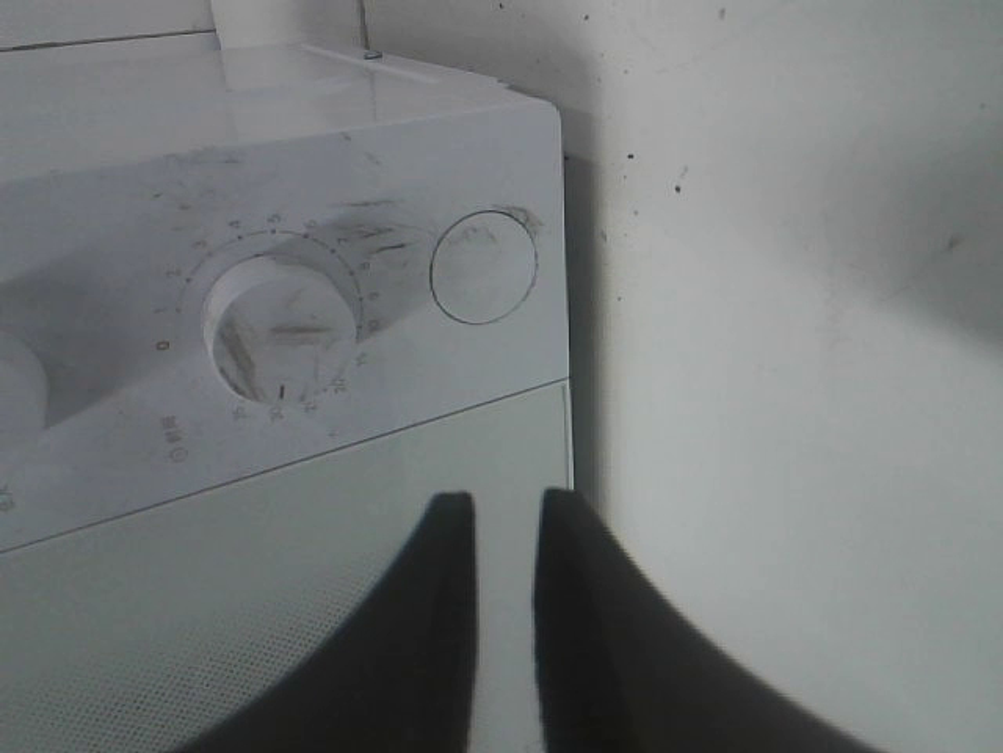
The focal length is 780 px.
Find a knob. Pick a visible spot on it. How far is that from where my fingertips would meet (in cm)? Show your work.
Where the fingertips would meet: at (501, 549), depth ≈ 12.0 cm
Knob: at (276, 317), depth ≈ 19.7 cm
Ahead = object depth - fingertip depth = 19.7 - 12.0 = 7.7 cm
Right of the fingertips ≈ -5.7 cm
Down from the fingertips ≈ -3.8 cm
Distance = √(ahead² + right² + down²) = √(7.7² + (-5.7)² + (-3.8)²) = 10.3 cm
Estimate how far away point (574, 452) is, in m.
0.287
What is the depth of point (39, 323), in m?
0.190
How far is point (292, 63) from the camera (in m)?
0.373
